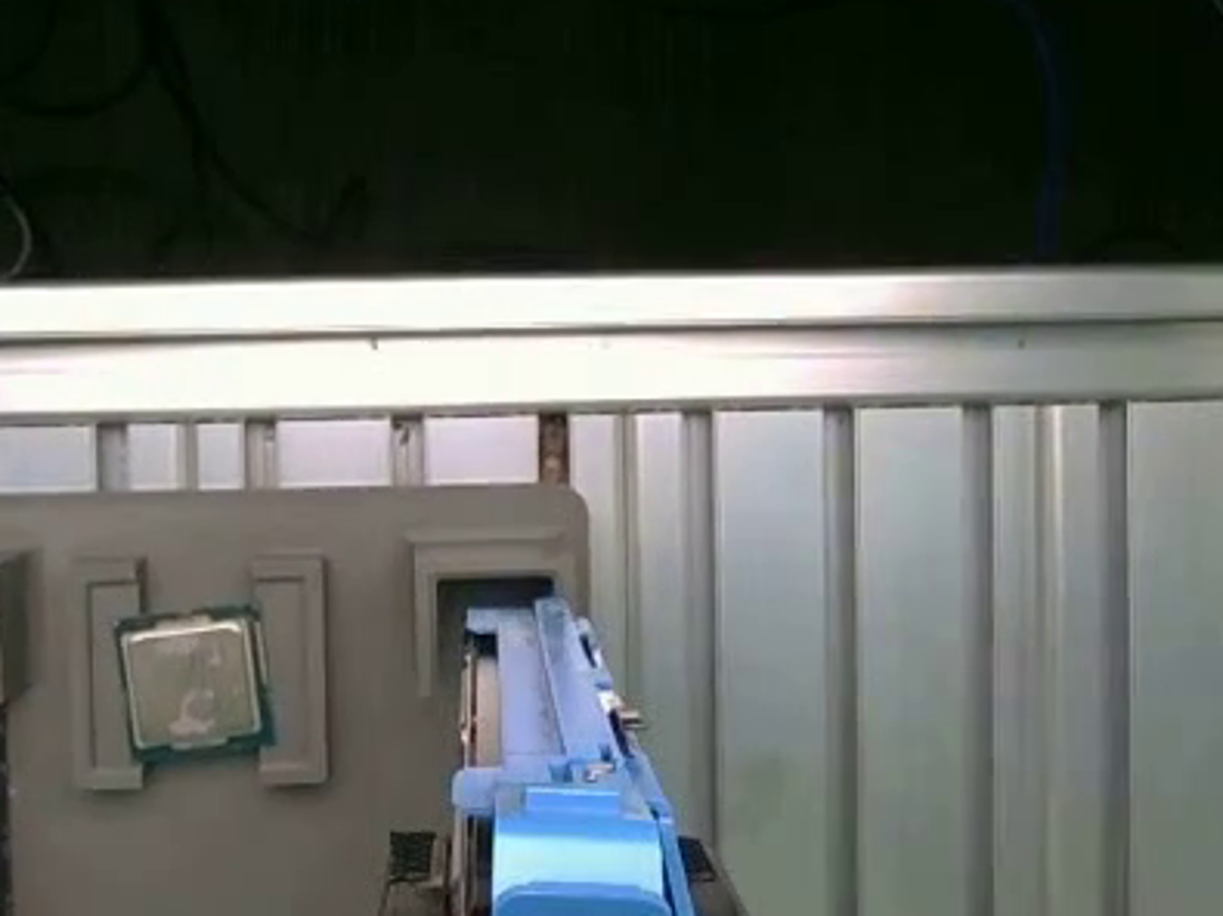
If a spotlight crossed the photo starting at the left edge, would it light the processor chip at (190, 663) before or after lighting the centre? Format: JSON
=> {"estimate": "before"}
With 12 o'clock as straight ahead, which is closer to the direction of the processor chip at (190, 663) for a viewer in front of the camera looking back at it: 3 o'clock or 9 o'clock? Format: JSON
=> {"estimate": "3 o'clock"}
